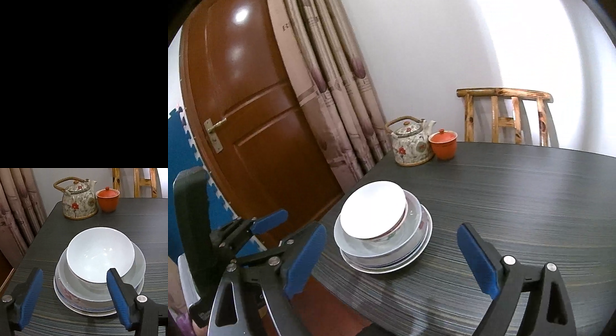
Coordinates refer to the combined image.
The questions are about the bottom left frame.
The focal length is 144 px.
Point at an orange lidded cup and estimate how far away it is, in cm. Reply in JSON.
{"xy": [108, 200], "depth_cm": 47.4}
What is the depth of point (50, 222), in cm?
52.6
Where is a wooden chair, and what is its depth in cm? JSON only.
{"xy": [153, 181], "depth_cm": 62.7}
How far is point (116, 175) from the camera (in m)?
0.66
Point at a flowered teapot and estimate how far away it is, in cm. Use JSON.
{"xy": [80, 201], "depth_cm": 47.6}
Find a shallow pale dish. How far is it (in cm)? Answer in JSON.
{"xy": [137, 264], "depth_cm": 21.5}
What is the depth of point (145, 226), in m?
0.42
